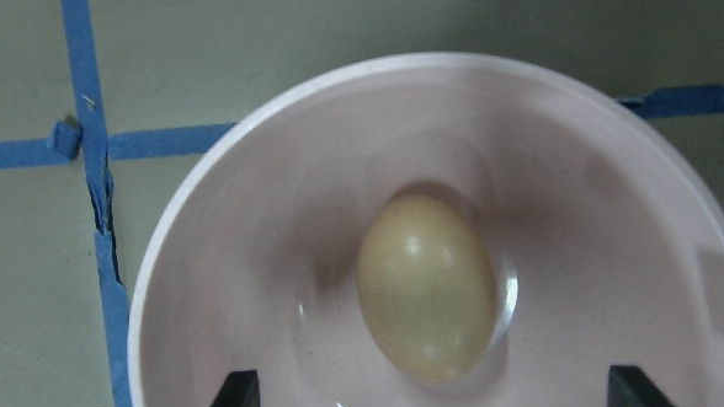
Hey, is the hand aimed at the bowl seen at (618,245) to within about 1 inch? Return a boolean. False
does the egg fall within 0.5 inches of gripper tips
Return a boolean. False
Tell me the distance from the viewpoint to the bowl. Approximately 6.5 inches.
